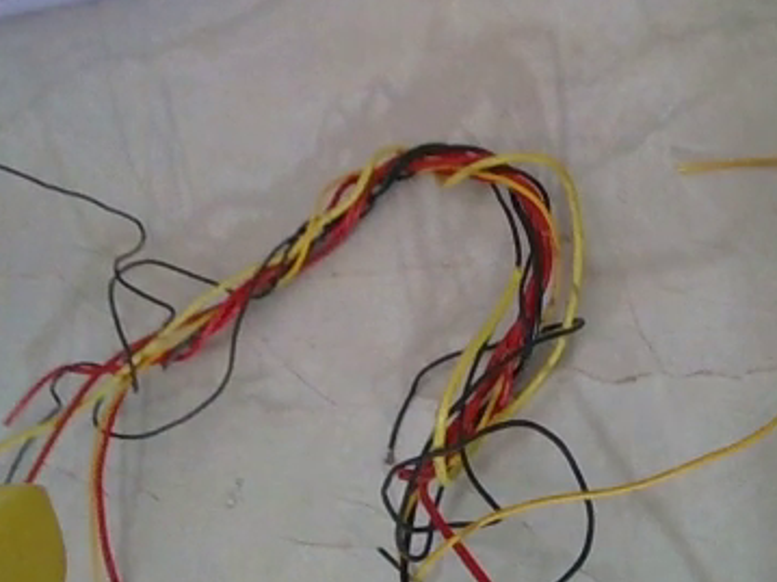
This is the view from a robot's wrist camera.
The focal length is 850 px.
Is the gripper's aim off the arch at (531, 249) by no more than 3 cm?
no
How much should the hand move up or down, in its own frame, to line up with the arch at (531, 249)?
It's 0.066 m down in the gripper's frame.
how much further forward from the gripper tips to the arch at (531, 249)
About 0.180 m along the axis.
